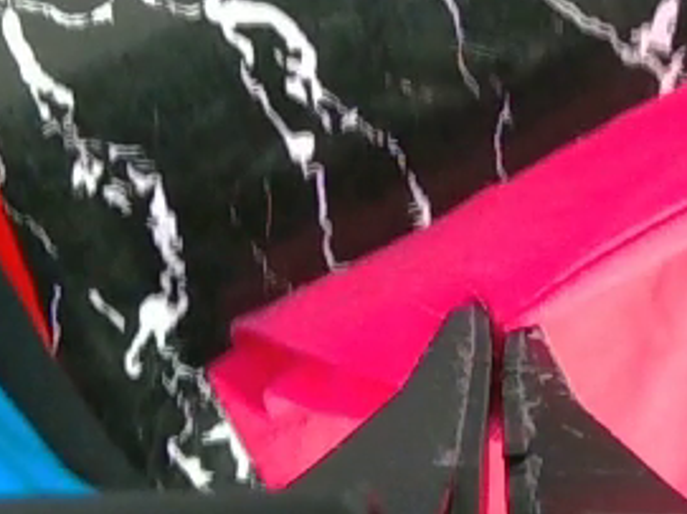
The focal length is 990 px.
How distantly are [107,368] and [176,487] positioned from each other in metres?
0.035

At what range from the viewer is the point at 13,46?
254mm

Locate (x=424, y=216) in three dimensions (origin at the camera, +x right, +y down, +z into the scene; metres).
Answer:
(0.023, -0.011, 0.272)

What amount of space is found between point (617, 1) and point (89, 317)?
0.554 ft

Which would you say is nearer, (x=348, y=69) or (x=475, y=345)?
(x=475, y=345)

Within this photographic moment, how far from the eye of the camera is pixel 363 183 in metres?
0.269

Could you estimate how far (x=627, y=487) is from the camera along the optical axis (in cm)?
8.1

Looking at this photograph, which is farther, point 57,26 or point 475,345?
point 57,26

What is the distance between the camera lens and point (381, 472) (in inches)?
3.45

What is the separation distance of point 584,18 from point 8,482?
18.9 centimetres

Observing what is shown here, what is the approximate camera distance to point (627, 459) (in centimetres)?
8.8

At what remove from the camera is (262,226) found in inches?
10.44

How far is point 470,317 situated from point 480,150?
0.142 meters

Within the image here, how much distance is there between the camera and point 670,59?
28.3 cm

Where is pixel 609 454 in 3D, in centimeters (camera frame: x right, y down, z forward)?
(2.4, 1.8, 8.9)

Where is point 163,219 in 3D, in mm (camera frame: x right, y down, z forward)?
(-44, -10, 261)

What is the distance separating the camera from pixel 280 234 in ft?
0.873

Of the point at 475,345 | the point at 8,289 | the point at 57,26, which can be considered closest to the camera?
the point at 475,345

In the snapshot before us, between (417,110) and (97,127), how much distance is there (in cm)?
8.2

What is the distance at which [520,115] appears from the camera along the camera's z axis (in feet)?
0.905

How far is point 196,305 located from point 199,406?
26 millimetres

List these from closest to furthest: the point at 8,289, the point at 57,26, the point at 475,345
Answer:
the point at 475,345 < the point at 8,289 < the point at 57,26
